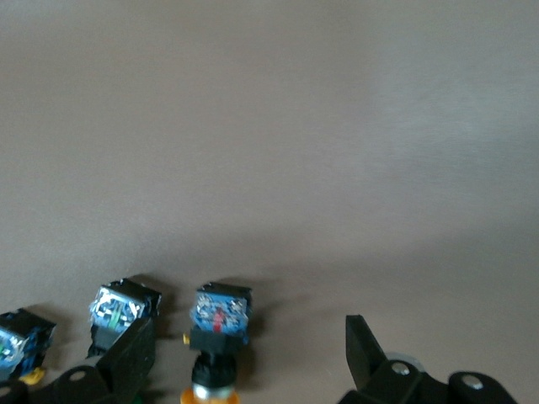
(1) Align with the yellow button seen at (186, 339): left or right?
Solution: Left.
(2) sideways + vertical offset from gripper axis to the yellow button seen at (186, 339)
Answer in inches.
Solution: 1.7 in to the left / 1.4 in down.
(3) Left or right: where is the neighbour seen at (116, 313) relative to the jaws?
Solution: Left.
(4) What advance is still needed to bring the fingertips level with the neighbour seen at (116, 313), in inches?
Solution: 1.8 in.
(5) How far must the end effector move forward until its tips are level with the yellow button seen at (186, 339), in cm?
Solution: 4.4 cm.
